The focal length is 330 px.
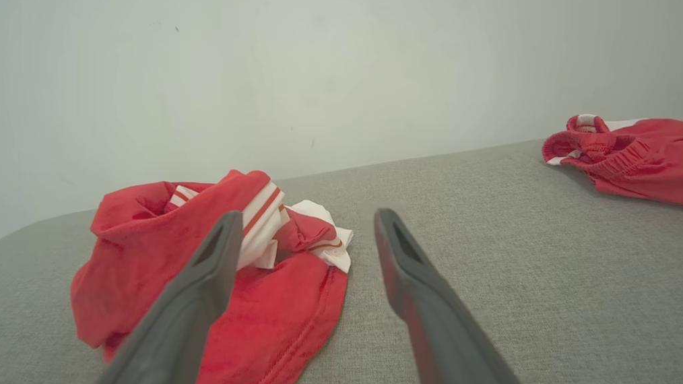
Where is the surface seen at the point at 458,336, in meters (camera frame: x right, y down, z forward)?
(0.024, 0.030, 0.067)

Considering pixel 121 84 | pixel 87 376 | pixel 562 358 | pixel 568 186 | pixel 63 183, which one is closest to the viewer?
pixel 562 358

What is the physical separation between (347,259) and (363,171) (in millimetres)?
214

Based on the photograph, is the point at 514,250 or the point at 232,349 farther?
the point at 514,250

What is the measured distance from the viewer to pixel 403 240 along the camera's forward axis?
0.099 m

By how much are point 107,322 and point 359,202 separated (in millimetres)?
255

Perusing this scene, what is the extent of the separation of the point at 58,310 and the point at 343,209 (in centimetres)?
29.9

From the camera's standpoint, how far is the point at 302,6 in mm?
548

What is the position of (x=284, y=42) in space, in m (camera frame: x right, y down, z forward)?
(-0.097, -0.255, 0.571)

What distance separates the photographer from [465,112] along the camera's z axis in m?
0.604

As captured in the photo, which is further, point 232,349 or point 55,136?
point 55,136

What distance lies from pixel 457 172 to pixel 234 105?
1.393 ft

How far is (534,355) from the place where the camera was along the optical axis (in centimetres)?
19.0

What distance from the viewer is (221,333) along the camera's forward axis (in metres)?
0.198

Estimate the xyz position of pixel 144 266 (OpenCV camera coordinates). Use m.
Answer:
(-0.124, 0.047, 0.197)

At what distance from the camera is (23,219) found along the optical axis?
763mm

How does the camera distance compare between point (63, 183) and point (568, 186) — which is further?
point (63, 183)

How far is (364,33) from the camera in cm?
56.0

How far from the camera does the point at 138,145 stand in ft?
2.178

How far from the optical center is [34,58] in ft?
1.980

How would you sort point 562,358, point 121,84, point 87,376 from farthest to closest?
1. point 121,84
2. point 87,376
3. point 562,358

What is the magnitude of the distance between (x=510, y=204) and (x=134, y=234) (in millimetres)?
311

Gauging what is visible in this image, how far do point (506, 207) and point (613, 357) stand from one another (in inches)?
6.09
